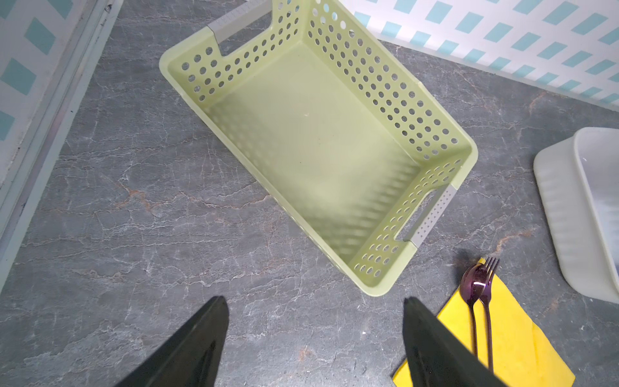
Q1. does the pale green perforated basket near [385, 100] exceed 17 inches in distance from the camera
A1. Nope.

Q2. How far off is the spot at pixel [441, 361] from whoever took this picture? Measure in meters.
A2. It's 0.067 meters away.

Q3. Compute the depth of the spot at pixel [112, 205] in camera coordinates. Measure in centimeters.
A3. It's roughly 24.2 centimeters from the lens.

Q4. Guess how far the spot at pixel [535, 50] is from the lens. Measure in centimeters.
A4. Roughly 40.8 centimeters from the viewpoint.

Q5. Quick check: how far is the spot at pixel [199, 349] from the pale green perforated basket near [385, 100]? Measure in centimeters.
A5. Close to 31.1 centimeters.

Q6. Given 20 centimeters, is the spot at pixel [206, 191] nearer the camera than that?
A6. Nope.

